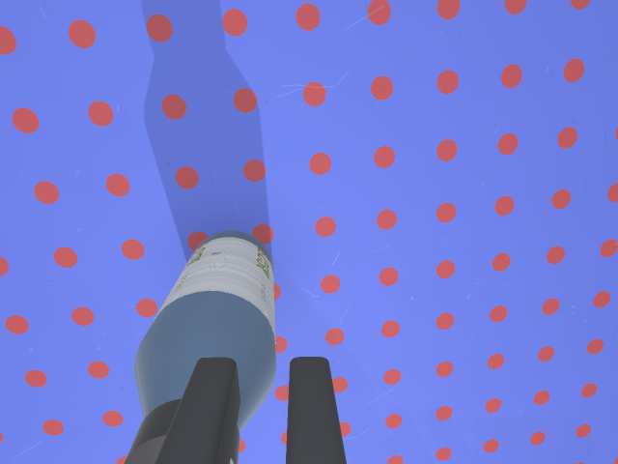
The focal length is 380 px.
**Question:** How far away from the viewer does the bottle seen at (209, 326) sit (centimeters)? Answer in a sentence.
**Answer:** The camera is separated from the bottle seen at (209, 326) by 13.1 cm.

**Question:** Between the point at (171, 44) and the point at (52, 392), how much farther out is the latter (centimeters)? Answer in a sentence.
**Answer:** The distance from the camera to the point at (52, 392) exceeds that to the point at (171, 44) by 5.0 cm.

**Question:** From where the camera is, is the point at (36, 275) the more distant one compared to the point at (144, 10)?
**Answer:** Yes.

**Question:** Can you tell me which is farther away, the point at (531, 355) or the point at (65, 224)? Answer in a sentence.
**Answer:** Comparing the point at (531, 355) with the point at (65, 224), the object at greater depth is the point at (531, 355).

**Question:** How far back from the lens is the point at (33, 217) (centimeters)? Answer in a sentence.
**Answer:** The camera sees the point at (33, 217) at a depth of 22.4 cm.

